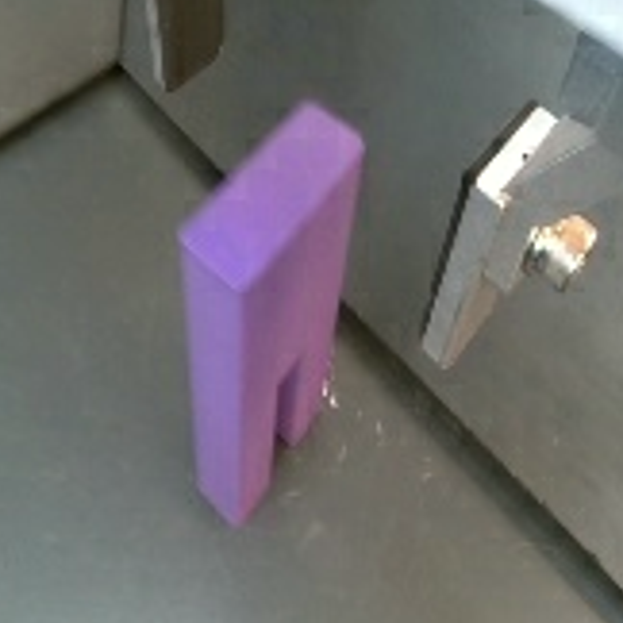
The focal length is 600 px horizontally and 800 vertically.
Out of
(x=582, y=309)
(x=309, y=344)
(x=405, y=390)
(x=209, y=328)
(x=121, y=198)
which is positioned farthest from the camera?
(x=121, y=198)

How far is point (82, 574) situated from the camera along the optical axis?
0.20 m

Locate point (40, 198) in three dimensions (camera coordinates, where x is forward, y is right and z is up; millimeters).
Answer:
(275, -128, 40)

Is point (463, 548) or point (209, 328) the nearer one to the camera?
point (209, 328)

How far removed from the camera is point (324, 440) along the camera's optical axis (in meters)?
0.23

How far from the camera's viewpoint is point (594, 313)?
21.5 centimetres

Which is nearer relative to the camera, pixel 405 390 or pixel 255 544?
pixel 255 544

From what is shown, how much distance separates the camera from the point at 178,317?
252mm

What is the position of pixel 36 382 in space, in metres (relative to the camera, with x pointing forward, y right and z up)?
(0.230, -0.109, -0.021)

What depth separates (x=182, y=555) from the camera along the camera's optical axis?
206 millimetres

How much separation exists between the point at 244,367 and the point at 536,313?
0.390ft

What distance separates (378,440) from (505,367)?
51 mm

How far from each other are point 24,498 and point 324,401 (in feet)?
0.38

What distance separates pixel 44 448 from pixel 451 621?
0.499 feet

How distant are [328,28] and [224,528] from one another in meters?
0.16

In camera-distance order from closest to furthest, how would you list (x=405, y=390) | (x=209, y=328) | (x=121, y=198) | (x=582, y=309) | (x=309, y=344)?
(x=209, y=328)
(x=309, y=344)
(x=582, y=309)
(x=405, y=390)
(x=121, y=198)

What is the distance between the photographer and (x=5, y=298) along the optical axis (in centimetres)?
24.7

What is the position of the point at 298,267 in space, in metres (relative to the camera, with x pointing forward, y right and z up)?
(0.157, -0.004, 0.009)

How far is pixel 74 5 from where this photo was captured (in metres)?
0.30

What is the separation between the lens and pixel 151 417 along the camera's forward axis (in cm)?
22.9

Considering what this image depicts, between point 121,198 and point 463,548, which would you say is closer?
point 463,548

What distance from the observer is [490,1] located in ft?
0.77
